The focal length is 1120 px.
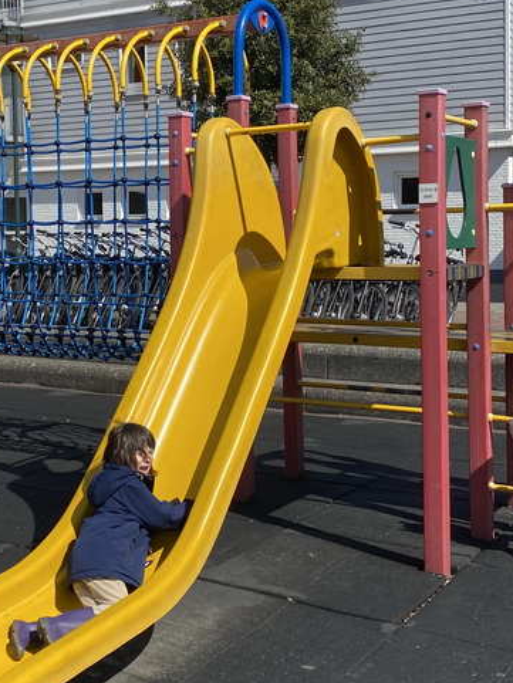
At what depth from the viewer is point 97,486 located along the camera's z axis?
199 inches

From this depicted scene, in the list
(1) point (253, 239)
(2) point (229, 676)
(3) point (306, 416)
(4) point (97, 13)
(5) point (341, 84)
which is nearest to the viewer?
(2) point (229, 676)

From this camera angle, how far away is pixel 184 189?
7094 mm

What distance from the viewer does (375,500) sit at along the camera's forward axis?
7.24m

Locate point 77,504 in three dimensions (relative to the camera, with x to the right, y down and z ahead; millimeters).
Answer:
(-858, 781, 5345)

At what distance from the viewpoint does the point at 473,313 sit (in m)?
6.05

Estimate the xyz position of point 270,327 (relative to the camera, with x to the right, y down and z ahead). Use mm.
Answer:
(67, -71, 5476)

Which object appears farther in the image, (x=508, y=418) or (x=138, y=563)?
(x=508, y=418)

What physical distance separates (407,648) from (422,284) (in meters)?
1.92

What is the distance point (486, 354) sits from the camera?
606 cm

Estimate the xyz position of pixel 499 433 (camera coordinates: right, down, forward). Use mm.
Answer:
(1901, 718, 9047)

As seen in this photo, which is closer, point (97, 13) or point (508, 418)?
point (508, 418)

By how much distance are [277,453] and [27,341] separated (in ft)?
6.93

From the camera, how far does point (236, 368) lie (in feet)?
20.9

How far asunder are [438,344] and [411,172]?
16.7 metres

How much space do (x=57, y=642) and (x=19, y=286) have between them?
767cm

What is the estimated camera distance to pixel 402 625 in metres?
5.03

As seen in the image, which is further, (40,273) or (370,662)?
(40,273)

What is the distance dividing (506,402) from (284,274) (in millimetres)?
1712

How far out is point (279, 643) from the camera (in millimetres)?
4826

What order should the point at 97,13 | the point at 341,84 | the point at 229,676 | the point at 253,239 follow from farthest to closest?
the point at 97,13 → the point at 341,84 → the point at 253,239 → the point at 229,676

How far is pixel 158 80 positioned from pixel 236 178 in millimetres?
1122

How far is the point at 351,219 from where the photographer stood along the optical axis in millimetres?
6630
